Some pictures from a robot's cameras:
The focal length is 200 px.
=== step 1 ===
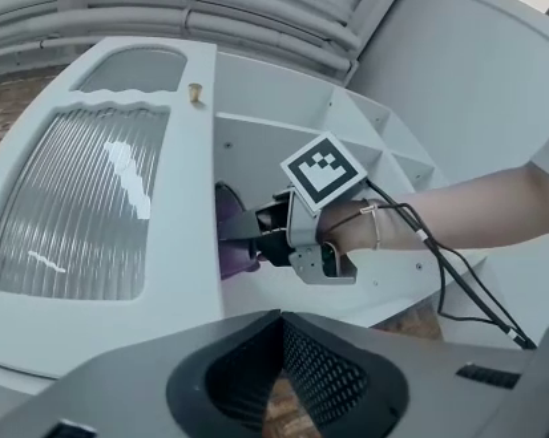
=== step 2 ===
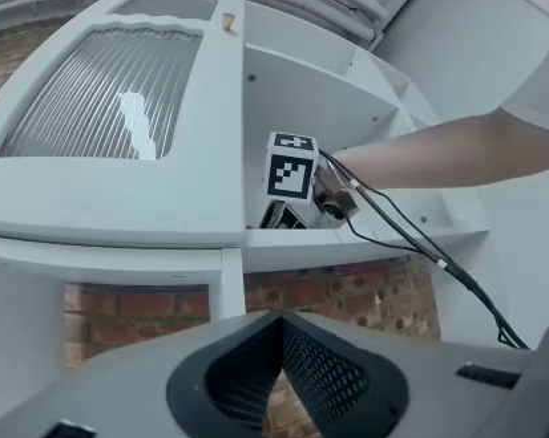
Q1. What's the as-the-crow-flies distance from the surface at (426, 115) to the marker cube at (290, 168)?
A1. 71.4cm

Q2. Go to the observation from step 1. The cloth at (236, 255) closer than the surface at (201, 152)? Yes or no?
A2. no

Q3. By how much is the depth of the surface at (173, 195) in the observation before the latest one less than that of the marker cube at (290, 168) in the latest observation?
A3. 5.3cm

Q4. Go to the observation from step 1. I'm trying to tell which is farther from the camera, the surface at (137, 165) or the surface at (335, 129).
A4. the surface at (335, 129)

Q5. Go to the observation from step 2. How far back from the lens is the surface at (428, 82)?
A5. 76.7cm

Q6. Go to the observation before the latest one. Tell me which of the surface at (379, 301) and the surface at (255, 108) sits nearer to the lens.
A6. the surface at (379, 301)

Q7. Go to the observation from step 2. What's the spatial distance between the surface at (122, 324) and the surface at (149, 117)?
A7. 39.6cm

